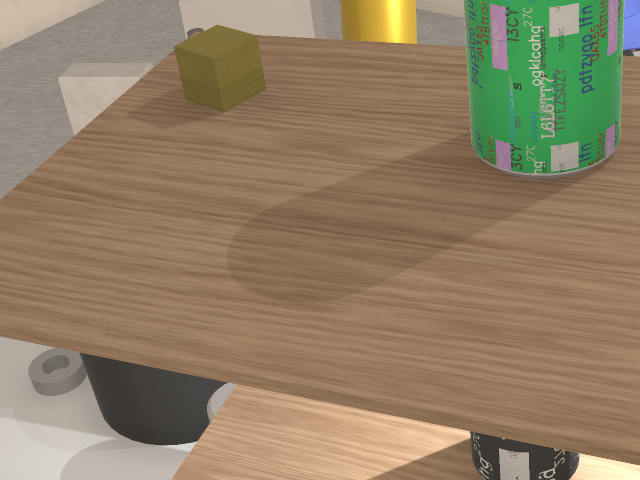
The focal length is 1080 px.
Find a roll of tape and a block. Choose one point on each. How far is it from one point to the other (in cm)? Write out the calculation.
Roll of tape: at (59, 379), depth ≈ 118.3 cm
Block: at (220, 68), depth ≈ 55.2 cm
Gap across the image ≈ 33.5 cm
Depth gap = 118.3 − 55.2 = 63.1 cm
Total distance = √(gap across the image² + depth gap²) = √(33.5² + 63.1²) = 71.4 cm
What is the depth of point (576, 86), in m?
0.442
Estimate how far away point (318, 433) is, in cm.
72.0
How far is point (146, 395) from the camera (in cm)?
106.4
